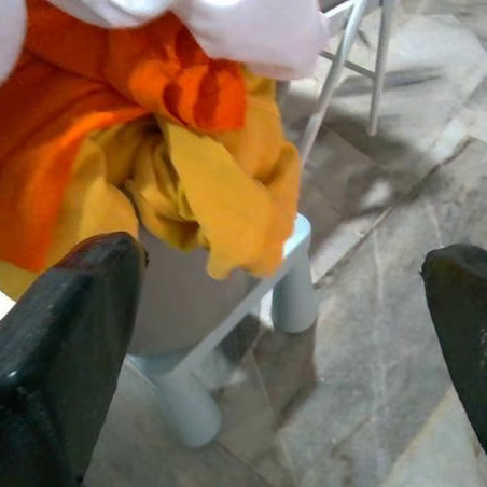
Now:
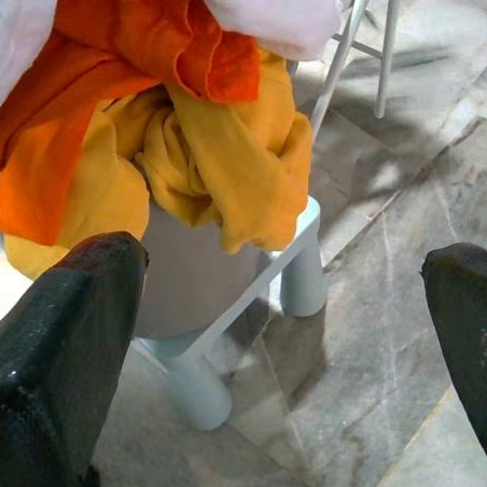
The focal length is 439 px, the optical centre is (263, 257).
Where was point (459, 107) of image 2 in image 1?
[450, 126]
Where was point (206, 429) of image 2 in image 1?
[195, 446]
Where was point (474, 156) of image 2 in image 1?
[464, 175]
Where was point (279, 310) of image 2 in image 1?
[270, 326]
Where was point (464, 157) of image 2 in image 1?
[454, 176]
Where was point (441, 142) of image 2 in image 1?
[432, 161]
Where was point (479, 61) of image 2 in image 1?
[470, 82]
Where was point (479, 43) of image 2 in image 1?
[470, 65]
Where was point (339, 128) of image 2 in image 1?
[332, 145]
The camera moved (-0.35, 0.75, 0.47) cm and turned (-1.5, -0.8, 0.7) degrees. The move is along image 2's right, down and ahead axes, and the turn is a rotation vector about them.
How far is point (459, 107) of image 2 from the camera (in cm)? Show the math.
Match in image 1: (450, 126)
Lens distortion: small
Corrected for the turn = (450, 126) rotated by (1.5, 0.8, -0.7) degrees = (457, 110)
Disparity in y = 110 − 107 = 3 px, too small to triangulate
Estimated depth ≈ 110.5 cm
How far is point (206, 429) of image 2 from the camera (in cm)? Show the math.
Match in image 1: (195, 446)
Lens distortion: small
Corrected for the turn = (195, 446) rotated by (1.5, 0.8, -0.7) degrees = (204, 433)
Disparity in y = 433 − 429 = 4 px, too small to triangulate
Estimated depth ≈ 70.2 cm
